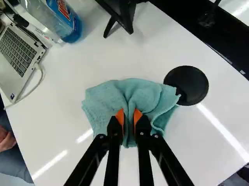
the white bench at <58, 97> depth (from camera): 269 mm
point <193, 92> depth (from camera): 194 mm
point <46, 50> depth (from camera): 306 mm
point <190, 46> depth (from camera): 207 mm
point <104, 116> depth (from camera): 197 mm
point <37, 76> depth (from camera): 298 mm
